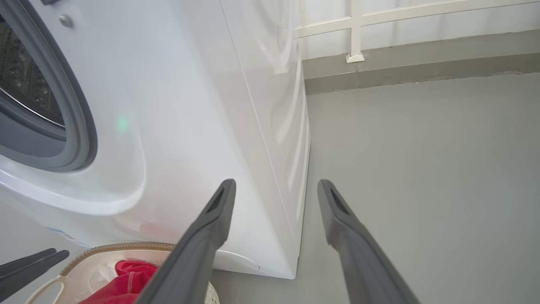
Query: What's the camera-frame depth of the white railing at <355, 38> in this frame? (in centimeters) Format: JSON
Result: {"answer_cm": 83.5}
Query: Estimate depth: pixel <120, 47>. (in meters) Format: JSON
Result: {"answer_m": 0.123}
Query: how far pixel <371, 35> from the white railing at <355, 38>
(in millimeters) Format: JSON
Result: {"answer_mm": 156}
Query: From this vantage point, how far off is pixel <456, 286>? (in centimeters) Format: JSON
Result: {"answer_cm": 31.5}
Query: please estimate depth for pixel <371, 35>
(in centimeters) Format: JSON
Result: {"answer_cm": 92.1}
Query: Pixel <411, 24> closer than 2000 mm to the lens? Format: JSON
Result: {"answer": true}
